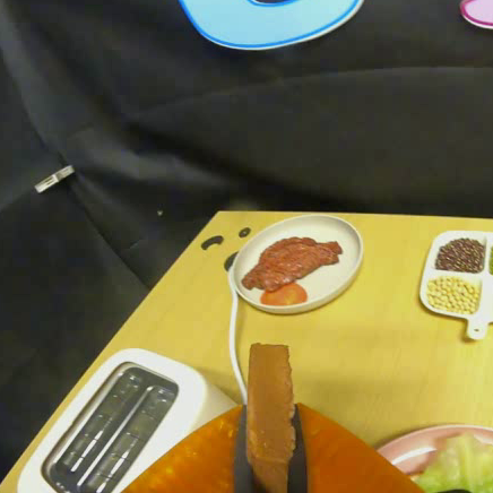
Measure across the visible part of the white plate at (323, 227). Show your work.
Real size: about 21.6 cm
Opposite edges: (232, 281), (362, 248)
Apparent size = sqrt((362 - 232)^2 + (281 - 248)^2) = 134 px
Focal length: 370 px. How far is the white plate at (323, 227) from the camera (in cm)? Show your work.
Distance = focal length * real size / apparent size = 370 * 21.6 / 134 = 59.6 cm
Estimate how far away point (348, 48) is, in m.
0.461
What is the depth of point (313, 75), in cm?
52.2
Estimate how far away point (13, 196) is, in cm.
74.0
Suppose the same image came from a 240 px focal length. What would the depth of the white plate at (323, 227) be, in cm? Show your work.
Distance = focal length * real size / apparent size = 240 * 21.6 / 134 = 38.7 cm
